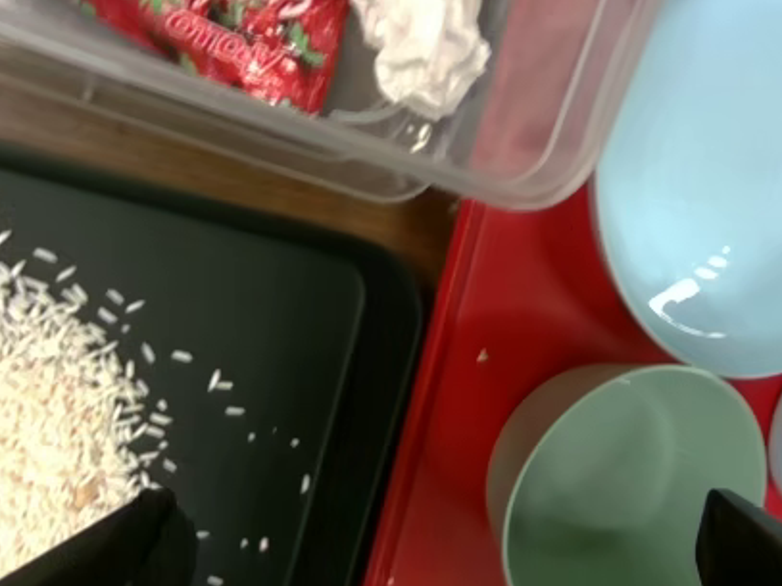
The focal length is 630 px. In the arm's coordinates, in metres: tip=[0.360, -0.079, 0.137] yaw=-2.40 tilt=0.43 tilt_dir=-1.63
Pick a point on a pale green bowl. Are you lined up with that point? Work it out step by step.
Pale green bowl: pixel (627, 437)
Spot straight below the gripper: (319, 332)
Offset right in the image ≈ 0.135 m
Offset up in the image ≈ -0.055 m
Image right, in the arm's axes = (cos(yaw), sin(yaw)) = (cos(-2.40), sin(-2.40)) = (-0.737, -0.675)
Image up, in the arm's axes = (-sin(yaw), cos(yaw)) = (0.675, -0.737)
Move = offset right * image right + offset up * image up = 0.135 * (-0.737, -0.675) + (-0.055) * (0.675, -0.737) = (-0.137, -0.051) m
Target = tip + move = (0.360, -0.079) + (-0.137, -0.051) = (0.223, -0.130) m
Distance to move = sqrt((-0.137)^2 + (-0.051)^2) = 0.146 m
Lined up (within 0.02 m)? 0.146 >= 0.02, so no
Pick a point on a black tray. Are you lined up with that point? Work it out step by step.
Black tray: pixel (277, 296)
Spot straight below the gripper: (319, 332)
Offset right in the image ≈ -0.015 m
Offset up in the image ≈ 0.014 m
Image right, in the arm's axes = (cos(yaw), sin(yaw)) = (cos(-2.40), sin(-2.40)) = (-0.737, -0.675)
Image up, in the arm's axes = (-sin(yaw), cos(yaw)) = (0.675, -0.737)
Move = offset right * image right + offset up * image up = -0.015 * (-0.737, -0.675) + 0.014 * (0.675, -0.737) = (0.021, 0.000) m
Target = tip + move = (0.360, -0.079) + (0.021, 0.000) = (0.381, -0.079) m
Distance to move = sqrt(0.021^2 + 0.000^2) = 0.021 m
Lined up (within 0.02 m)? 0.021 >= 0.02, so no
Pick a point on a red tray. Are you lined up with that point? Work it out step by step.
Red tray: pixel (529, 312)
Spot straight below the gripper: (319, 332)
Offset right in the image ≈ 0.086 m
Offset up in the image ≈ 0.004 m
Image right, in the arm's axes = (cos(yaw), sin(yaw)) = (cos(-2.40), sin(-2.40)) = (-0.737, -0.675)
Image up, in the arm's axes = (-sin(yaw), cos(yaw)) = (0.675, -0.737)
Move = offset right * image right + offset up * image up = 0.086 * (-0.737, -0.675) + 0.004 * (0.675, -0.737) = (-0.061, -0.061) m
Target = tip + move = (0.360, -0.079) + (-0.061, -0.061) = (0.299, -0.140) m
Distance to move = sqrt((-0.061)^2 + (-0.061)^2) = 0.086 m
Lined up (within 0.02 m)? 0.086 >= 0.02, so no
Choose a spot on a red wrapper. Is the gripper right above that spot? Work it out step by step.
Red wrapper: pixel (239, 14)
Spot straight below the gripper: (319, 332)
Offset right in the image ≈ -0.025 m
Offset up in the image ≈ 0.106 m
Image right, in the arm's axes = (cos(yaw), sin(yaw)) = (cos(-2.40), sin(-2.40)) = (-0.737, -0.675)
Image up, in the arm's axes = (-sin(yaw), cos(yaw)) = (0.675, -0.737)
Move = offset right * image right + offset up * image up = -0.025 * (-0.737, -0.675) + 0.106 * (0.675, -0.737) = (0.090, -0.061) m
Target = tip + move = (0.360, -0.079) + (0.090, -0.061) = (0.450, -0.140) m
Distance to move = sqrt(0.090^2 + (-0.061)^2) = 0.109 m
Lined up (within 0.02 m)? 0.109 >= 0.02, so no
